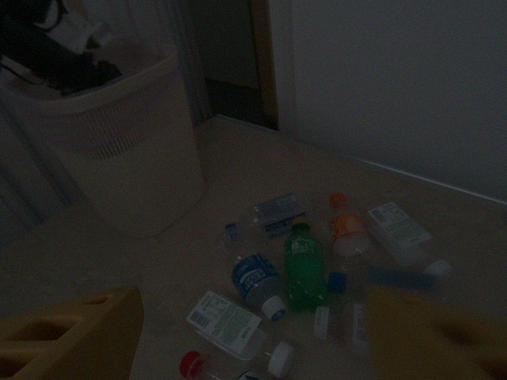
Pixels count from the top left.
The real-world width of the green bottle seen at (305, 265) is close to 2.4 inches.
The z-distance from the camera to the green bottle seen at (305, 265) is 17.8 inches.
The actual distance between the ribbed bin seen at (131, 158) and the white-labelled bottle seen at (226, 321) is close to 11.2 inches.
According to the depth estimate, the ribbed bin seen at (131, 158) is 19.5 inches from the camera.
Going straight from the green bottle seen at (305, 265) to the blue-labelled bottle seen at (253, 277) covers 3.0 inches.
